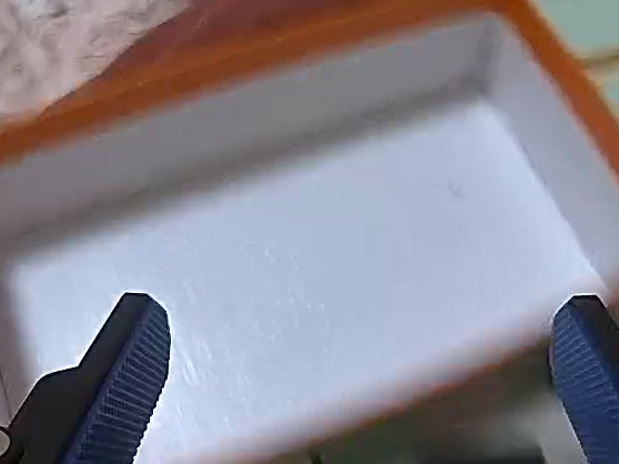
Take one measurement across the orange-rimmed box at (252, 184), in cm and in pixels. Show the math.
Real span ≈ 14.2 cm
Edge pixels: (207, 47), (335, 433)
Apparent span = √((335 - 207)² + (433 - 47)²) = 407 px
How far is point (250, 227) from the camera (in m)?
0.263
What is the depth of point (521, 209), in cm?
27.3
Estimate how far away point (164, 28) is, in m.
0.361
